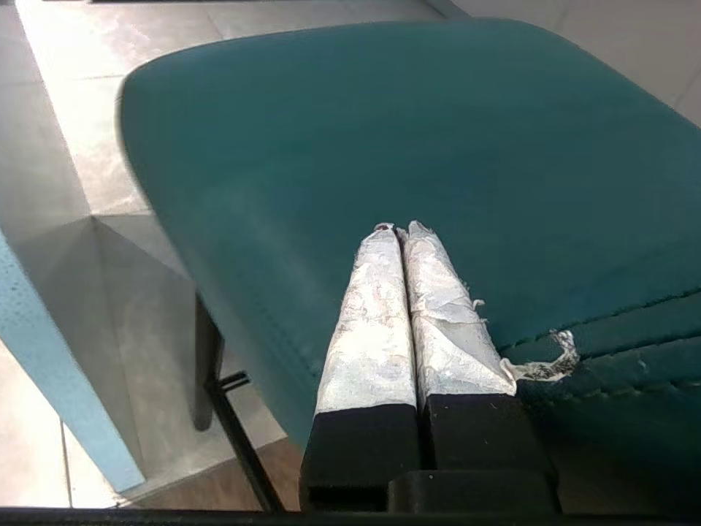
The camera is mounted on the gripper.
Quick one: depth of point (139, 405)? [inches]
~31.1 in
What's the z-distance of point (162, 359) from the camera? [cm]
~85.0 cm
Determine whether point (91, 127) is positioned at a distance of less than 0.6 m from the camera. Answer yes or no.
No
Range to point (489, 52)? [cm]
~36.1 cm
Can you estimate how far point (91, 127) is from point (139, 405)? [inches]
~33.2 in
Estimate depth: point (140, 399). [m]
~0.797 m
